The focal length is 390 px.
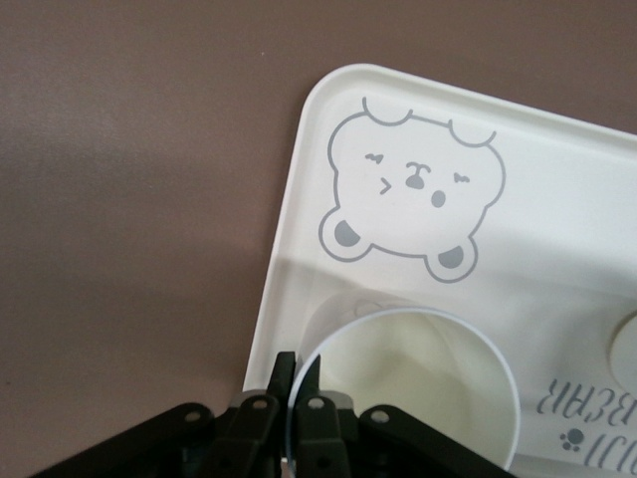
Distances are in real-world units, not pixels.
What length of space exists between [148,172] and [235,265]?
0.225 feet

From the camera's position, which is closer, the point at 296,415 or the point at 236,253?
the point at 296,415

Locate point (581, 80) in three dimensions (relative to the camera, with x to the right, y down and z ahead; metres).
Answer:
(0.151, -0.095, 0.222)

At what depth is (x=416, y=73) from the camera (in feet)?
0.703

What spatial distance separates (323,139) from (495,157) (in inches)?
3.89

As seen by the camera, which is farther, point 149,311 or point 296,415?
point 149,311

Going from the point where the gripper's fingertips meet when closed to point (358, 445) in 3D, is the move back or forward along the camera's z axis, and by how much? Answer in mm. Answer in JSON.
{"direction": "back", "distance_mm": 56}

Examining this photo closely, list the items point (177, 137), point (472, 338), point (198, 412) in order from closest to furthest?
point (198, 412) → point (472, 338) → point (177, 137)

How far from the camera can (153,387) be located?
0.220m

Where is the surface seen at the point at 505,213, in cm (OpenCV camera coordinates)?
(10.7, -1.7, 22.4)

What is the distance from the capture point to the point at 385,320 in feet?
0.683

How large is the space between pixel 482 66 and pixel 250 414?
0.215 m

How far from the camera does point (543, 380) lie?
0.779 ft

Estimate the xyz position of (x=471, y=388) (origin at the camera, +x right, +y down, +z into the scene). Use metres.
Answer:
(0.063, 0.062, 0.162)

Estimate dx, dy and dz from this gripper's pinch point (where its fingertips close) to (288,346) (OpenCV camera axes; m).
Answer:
(-0.009, -0.004, 0.054)

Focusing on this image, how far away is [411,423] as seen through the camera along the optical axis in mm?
109

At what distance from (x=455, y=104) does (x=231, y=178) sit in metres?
0.131

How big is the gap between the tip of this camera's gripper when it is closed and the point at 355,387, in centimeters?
6.0

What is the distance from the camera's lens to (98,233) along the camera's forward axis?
209 millimetres

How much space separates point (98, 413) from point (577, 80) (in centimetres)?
33.7

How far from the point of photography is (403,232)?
0.722 feet

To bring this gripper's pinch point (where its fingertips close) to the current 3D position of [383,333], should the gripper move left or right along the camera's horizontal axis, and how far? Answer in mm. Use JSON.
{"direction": "right", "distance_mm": 44}

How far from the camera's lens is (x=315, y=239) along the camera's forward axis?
21.6cm

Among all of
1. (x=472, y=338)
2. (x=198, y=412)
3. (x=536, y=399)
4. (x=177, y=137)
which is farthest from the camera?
(x=536, y=399)

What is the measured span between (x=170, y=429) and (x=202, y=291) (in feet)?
0.381

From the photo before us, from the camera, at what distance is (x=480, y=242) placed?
0.224 metres

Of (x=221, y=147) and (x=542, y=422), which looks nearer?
(x=221, y=147)
